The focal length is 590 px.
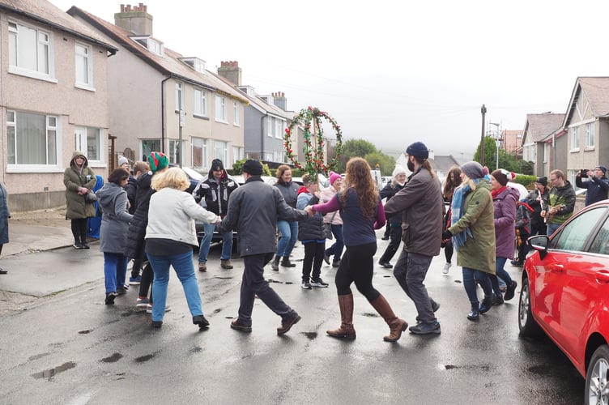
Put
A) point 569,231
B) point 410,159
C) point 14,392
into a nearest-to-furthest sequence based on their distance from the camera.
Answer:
1. point 14,392
2. point 569,231
3. point 410,159

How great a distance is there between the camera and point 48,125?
19938mm

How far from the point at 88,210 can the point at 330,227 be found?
5.28m

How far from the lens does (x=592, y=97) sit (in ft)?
133

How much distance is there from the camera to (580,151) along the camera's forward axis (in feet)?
140

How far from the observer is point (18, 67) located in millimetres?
18234

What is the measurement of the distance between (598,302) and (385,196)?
8.61m

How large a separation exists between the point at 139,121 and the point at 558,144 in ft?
129

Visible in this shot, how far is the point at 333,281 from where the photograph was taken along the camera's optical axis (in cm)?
977

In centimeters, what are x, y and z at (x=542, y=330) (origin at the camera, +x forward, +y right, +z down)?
(608, 243, 131)

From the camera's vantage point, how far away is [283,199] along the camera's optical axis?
6.63 m

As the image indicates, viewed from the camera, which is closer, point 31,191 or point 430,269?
point 430,269

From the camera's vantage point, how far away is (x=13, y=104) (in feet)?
59.2

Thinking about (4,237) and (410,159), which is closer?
(410,159)

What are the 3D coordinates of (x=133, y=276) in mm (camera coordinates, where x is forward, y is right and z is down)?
(9000, -2592, 1122)

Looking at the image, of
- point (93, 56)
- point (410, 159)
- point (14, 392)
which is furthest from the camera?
point (93, 56)

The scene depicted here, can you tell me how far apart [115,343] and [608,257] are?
4.54 m

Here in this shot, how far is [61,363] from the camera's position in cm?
534

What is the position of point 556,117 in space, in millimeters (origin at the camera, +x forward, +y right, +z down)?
(63250, 26833, -9002)

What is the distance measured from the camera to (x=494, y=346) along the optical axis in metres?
6.01

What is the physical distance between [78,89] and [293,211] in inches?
677

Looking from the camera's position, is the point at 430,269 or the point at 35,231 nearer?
the point at 430,269

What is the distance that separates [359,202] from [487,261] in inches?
74.9
